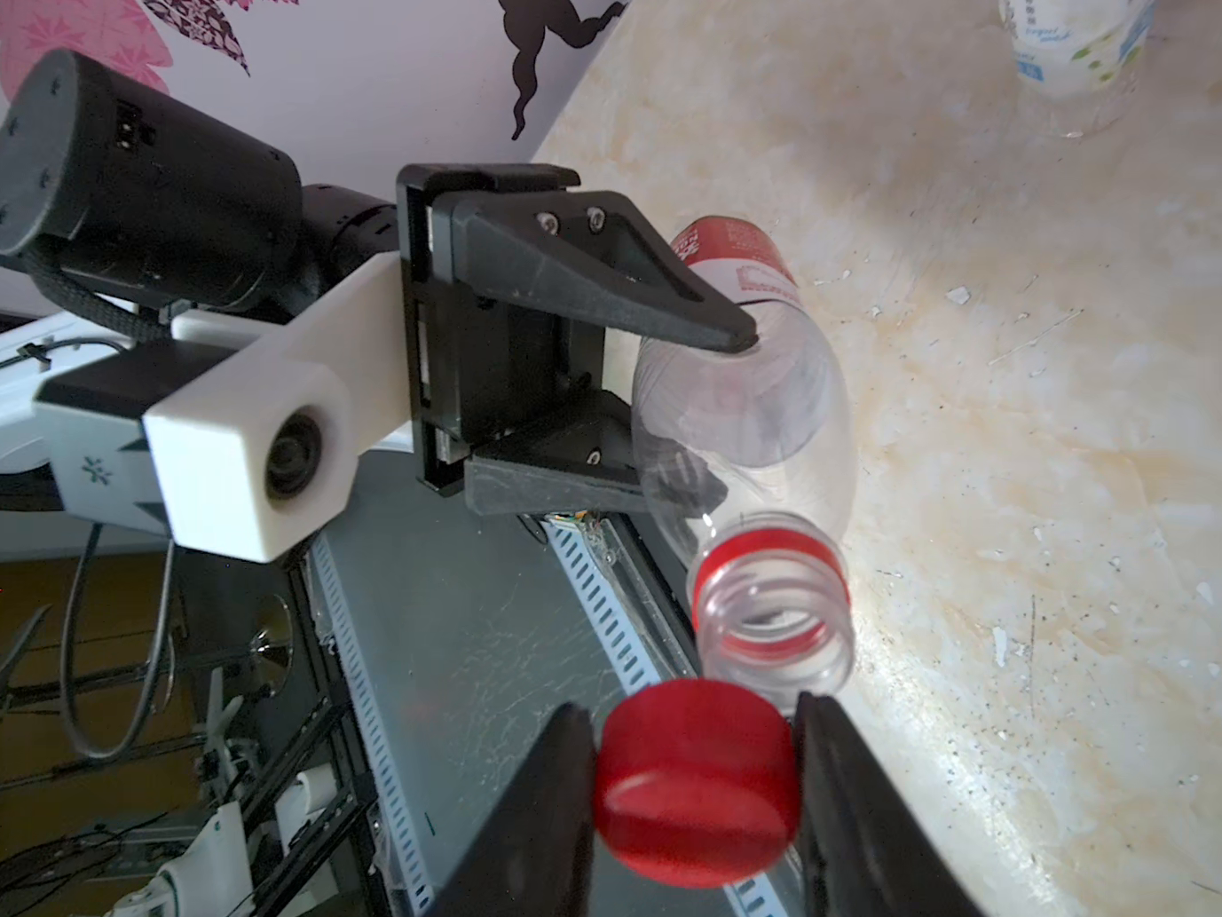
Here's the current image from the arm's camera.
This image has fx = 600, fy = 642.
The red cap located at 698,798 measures 2.8 cm across.
